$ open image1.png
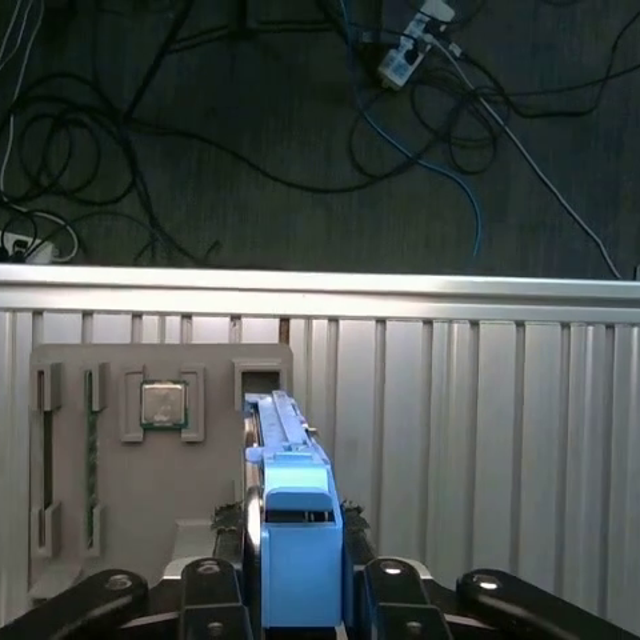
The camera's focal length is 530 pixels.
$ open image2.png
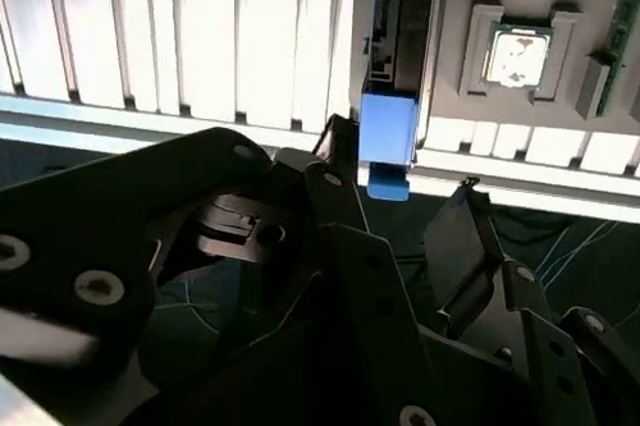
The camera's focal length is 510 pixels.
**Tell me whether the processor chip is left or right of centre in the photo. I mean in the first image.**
left

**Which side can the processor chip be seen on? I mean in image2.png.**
right

